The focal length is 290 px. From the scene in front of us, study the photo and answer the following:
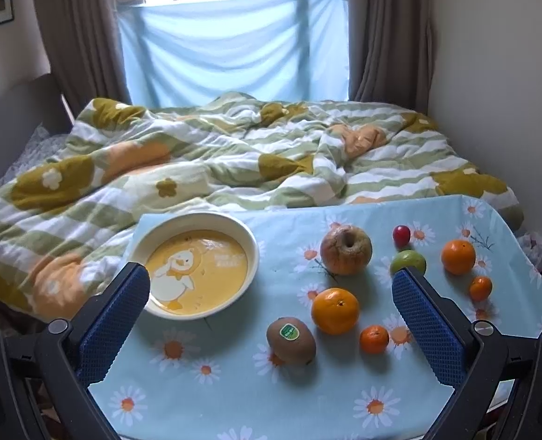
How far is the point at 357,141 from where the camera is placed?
98.9cm

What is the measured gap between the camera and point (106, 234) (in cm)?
74.7

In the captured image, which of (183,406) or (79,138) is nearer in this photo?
(183,406)

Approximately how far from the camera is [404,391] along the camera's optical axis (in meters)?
0.266

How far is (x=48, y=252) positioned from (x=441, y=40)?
181.9 centimetres

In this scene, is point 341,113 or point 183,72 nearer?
point 341,113

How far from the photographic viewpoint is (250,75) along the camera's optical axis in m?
1.477

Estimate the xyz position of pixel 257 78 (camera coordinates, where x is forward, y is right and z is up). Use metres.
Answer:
(1.491, -0.078, 0.798)

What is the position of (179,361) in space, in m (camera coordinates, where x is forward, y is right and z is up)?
(0.317, -0.114, -0.181)

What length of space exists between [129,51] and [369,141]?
1392 millimetres

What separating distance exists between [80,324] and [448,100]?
1.509m

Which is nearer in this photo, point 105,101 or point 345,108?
point 105,101

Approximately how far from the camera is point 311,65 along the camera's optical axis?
1.458m

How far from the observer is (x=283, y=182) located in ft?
2.556

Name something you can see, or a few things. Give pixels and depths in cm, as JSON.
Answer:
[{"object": "kiwi", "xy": [292, 340], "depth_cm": 30.3}]

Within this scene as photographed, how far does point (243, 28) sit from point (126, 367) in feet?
5.174

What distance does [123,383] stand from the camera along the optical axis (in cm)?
28.7

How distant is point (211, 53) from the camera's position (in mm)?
1381
